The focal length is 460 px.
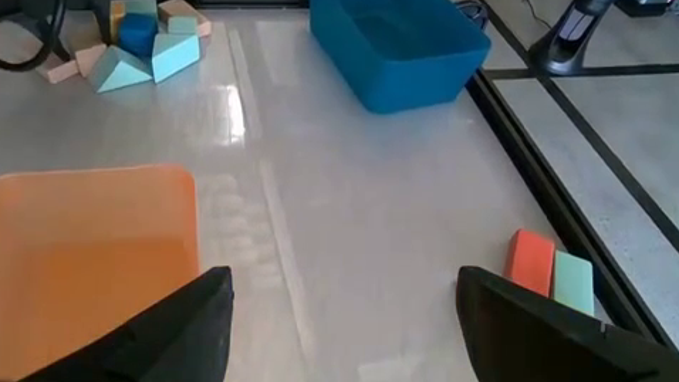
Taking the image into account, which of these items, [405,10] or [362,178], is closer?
[362,178]

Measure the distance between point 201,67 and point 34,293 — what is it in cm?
27.8

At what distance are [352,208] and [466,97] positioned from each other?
213 mm

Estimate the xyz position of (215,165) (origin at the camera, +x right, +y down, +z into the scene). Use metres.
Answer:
(-0.107, -0.022, 0.392)

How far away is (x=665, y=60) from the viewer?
2.481 meters

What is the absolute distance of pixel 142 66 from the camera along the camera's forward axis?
1.471 feet

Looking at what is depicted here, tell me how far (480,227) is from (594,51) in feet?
7.902

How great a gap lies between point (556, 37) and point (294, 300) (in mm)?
2344

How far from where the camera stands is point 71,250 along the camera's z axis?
31.2cm

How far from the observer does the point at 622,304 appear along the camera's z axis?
1.182ft

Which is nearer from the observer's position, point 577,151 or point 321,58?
point 321,58

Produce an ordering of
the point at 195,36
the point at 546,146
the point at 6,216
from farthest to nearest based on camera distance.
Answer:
the point at 546,146, the point at 195,36, the point at 6,216

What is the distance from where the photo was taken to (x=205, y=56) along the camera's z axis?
0.489 m

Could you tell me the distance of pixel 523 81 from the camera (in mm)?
2120

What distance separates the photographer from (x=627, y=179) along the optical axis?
180.8 centimetres

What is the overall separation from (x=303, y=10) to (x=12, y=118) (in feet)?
1.146

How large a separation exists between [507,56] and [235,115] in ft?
6.824

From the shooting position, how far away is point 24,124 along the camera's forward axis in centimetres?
38.2

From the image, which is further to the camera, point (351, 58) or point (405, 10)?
point (405, 10)

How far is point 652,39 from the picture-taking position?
2.618 meters

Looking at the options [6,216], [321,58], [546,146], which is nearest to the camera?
[6,216]

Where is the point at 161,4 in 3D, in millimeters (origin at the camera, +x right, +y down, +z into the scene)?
(-199, -207, 508)

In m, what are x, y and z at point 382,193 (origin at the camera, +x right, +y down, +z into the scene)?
(0.036, 0.003, 0.405)
